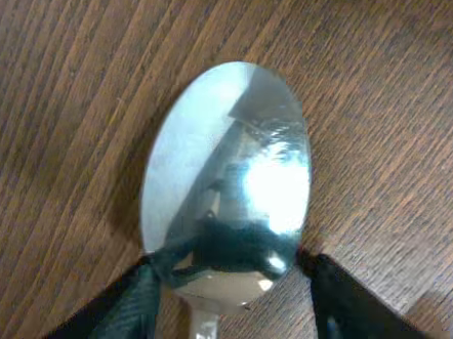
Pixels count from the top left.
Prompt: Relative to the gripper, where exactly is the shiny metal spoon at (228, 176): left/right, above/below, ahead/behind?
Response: left: 0.1 cm, up: 3.0 cm and forward: 0.2 cm

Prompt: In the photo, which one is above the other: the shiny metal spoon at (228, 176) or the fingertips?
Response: the shiny metal spoon at (228, 176)

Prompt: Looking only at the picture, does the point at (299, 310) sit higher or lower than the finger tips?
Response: lower

